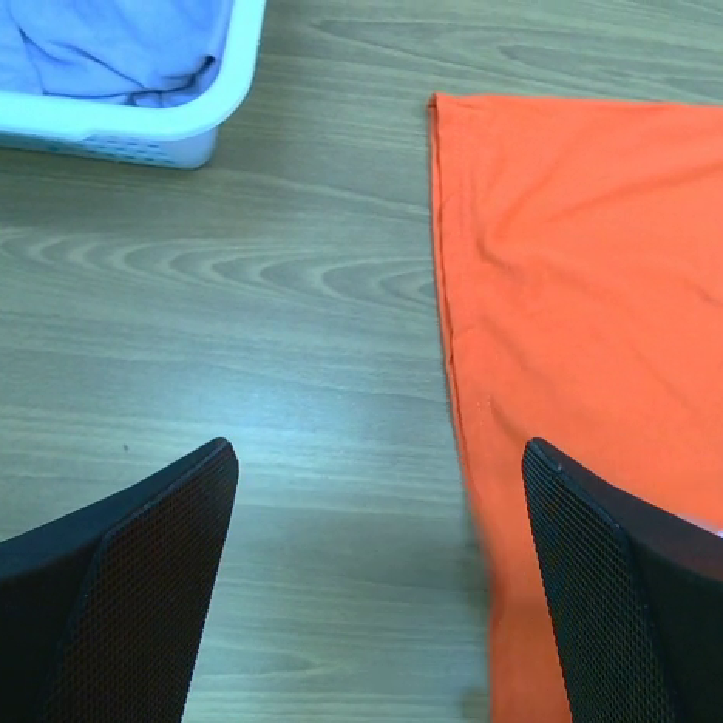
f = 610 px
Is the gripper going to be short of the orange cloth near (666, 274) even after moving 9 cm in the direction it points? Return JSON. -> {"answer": true}
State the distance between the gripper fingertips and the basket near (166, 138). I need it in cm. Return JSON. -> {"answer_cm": 18.2}
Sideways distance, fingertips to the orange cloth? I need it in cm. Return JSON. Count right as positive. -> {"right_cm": 17.5}
